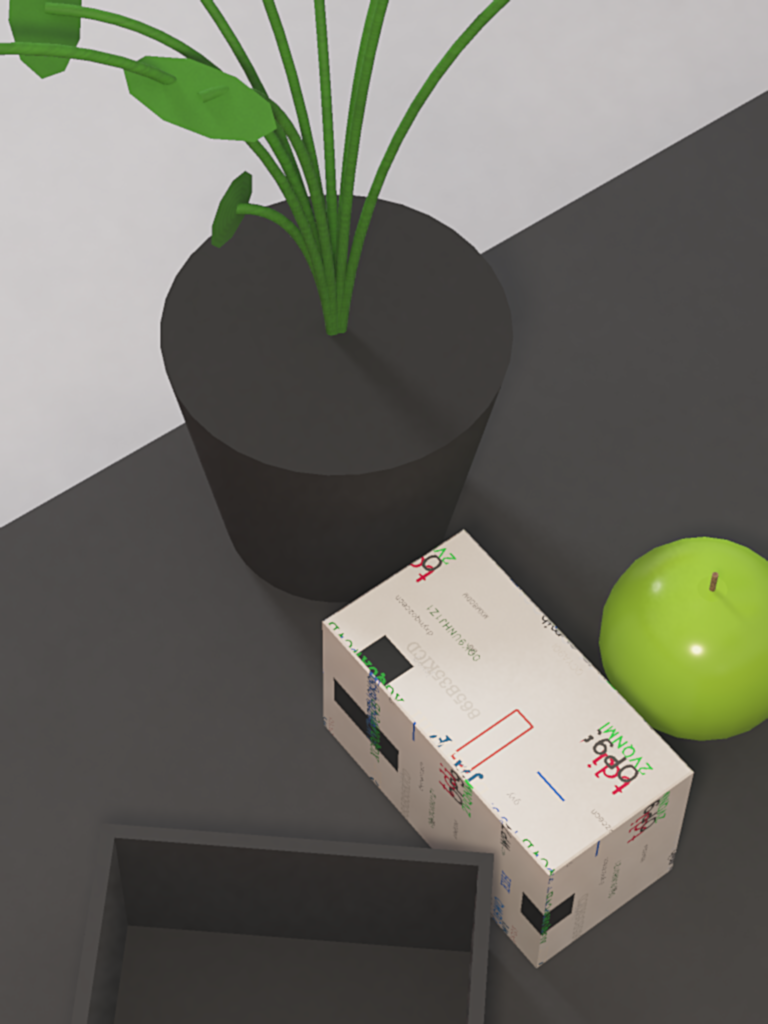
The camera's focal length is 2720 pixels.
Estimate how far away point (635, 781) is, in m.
0.98
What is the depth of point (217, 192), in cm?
215.0
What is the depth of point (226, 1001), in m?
1.01
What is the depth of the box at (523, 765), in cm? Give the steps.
Actual size ≈ 15.3 cm
Edge pixels: (371, 590), (635, 894)
Size in pixels = √((635 - 371)² + (894 - 590)²) = 403 px
Distance = focal length · actual size / size in pixels = 2720 · 15.3 / 403 = 103.3 cm
